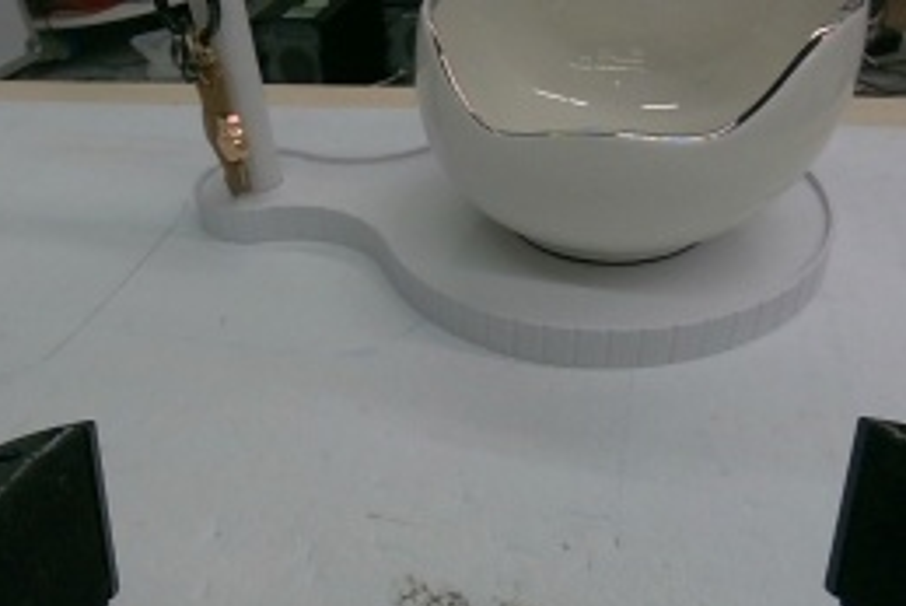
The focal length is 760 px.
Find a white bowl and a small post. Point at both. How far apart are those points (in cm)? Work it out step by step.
White bowl: pixel (634, 113), depth ≈ 28.8 cm
Small post: pixel (250, 113), depth ≈ 30.1 cm
Difference in the image plane ≈ 14.9 cm
Depth difference = 30.1 − 28.8 = 1.3 cm
Total distance = √(difference in the image plane² + depth difference²) = √(14.9² + 1.3²) = 15.0 cm
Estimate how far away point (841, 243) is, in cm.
28.1
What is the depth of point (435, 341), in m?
0.26
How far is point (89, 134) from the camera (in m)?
0.43
